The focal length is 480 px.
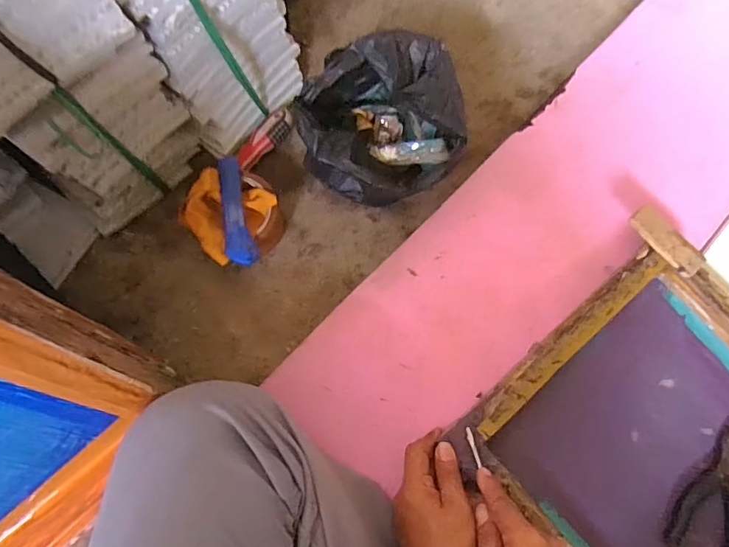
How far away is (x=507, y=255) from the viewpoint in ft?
1.840

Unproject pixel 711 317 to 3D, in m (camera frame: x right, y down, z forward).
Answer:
(0.395, 0.050, 0.522)

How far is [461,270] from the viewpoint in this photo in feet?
1.839

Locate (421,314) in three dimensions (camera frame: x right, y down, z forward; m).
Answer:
(0.067, 0.047, 0.550)

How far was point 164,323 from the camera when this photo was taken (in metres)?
0.570

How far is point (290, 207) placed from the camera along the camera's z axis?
0.602 m

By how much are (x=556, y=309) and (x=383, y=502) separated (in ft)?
0.936

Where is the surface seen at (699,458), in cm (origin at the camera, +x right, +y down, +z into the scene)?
(36.0, 19.8, 49.3)

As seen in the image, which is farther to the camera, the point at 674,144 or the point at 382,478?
the point at 674,144

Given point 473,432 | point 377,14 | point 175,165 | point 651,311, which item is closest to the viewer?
point 473,432

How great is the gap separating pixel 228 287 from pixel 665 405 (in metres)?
0.516

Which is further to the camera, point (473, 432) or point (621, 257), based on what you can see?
point (621, 257)

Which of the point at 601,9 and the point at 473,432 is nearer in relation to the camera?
the point at 473,432

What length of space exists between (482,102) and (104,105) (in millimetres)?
442

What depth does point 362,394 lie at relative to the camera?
533 mm

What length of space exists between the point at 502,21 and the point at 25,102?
57.6 cm

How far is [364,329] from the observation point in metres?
0.548

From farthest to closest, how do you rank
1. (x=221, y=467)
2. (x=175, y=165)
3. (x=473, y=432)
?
(x=175, y=165) → (x=473, y=432) → (x=221, y=467)

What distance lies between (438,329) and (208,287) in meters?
0.276

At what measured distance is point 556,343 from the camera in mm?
508

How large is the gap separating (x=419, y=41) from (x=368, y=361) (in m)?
0.344

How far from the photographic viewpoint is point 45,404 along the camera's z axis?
41.8 centimetres

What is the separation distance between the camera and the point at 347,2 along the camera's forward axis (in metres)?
0.665
